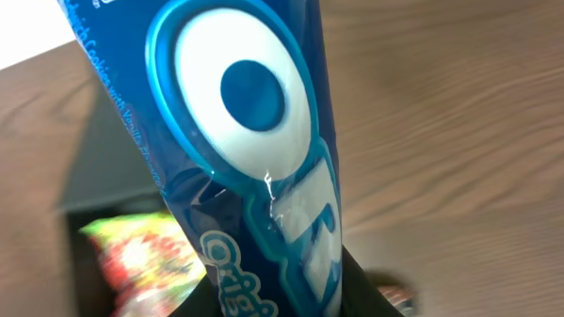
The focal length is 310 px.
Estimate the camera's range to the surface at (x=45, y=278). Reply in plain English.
Roughly 46.1 cm.

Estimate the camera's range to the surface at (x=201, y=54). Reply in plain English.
Roughly 5.0 cm.

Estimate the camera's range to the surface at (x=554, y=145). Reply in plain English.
Roughly 29.5 cm.

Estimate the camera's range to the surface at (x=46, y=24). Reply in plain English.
Roughly 47.9 cm.

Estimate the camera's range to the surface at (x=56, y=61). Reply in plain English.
Roughly 47.5 cm.

